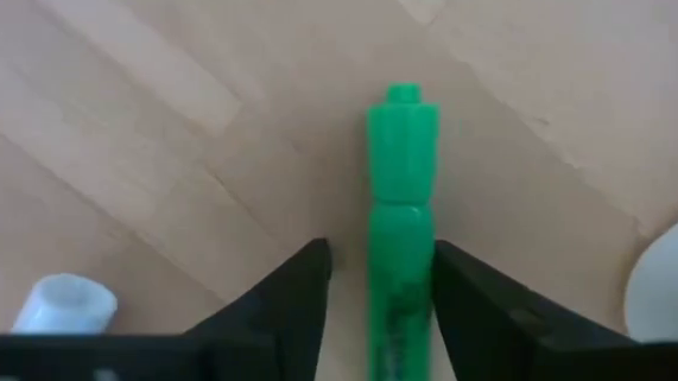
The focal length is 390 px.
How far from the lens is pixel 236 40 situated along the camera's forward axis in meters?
0.095

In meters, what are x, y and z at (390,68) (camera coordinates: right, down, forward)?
(0.013, -0.031, 0.099)

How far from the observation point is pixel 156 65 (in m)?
0.095

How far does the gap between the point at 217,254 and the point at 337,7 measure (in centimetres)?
6.9

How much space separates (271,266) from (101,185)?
47 mm

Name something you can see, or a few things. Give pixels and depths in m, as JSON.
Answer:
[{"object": "green marker", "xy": [399, 259], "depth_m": 0.093}]

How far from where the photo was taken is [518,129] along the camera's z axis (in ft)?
0.336

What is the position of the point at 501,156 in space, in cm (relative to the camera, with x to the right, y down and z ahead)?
(4.3, -0.9, 10.3)

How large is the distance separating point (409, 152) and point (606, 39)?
0.207ft

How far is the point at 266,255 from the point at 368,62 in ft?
0.184

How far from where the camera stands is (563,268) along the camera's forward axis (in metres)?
0.107

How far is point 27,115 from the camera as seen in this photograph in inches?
3.70

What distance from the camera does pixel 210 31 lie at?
9.5 cm

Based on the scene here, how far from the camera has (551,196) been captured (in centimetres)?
10.5

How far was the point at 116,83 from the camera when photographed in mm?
95
